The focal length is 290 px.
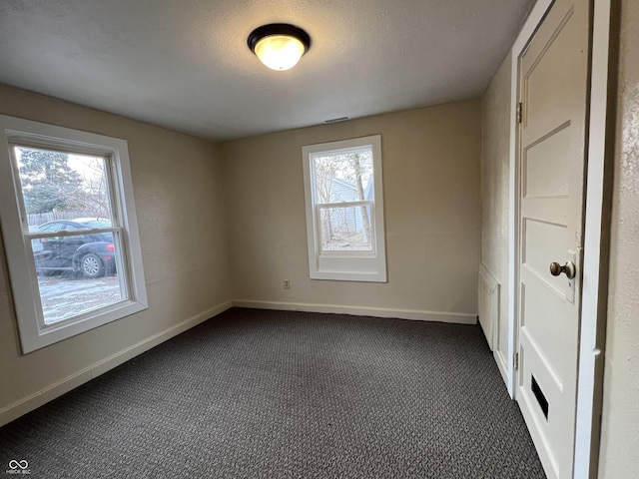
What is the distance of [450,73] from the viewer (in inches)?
88.0

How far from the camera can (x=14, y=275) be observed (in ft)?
6.61

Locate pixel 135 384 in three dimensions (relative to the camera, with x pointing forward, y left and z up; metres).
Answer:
(2.33, 1.47, -1.16)

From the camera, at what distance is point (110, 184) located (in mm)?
2727

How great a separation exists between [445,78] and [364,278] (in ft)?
6.96

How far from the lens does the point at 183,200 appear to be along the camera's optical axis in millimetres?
3408

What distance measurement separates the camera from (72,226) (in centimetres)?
242

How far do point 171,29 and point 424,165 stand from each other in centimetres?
246

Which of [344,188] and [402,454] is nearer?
[402,454]

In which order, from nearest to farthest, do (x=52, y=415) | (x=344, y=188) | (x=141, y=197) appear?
(x=52, y=415) → (x=141, y=197) → (x=344, y=188)

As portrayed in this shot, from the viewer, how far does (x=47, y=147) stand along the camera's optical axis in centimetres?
228

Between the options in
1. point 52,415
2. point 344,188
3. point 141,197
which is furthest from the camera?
point 344,188

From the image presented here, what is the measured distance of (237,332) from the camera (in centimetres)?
324

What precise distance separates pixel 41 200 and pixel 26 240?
34 cm

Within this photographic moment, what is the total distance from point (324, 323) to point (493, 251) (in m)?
1.88

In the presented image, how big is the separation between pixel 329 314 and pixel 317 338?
0.65 m

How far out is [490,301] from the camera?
2.43 m

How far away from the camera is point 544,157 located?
1.36m

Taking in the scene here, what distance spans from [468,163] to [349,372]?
90.4 inches

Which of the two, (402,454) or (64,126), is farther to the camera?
(64,126)

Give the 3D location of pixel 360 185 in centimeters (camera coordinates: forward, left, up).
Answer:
(340, -48, 63)

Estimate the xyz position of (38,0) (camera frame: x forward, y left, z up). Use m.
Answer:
(1.27, 1.22, 1.04)

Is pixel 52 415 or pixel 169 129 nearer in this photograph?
pixel 52 415
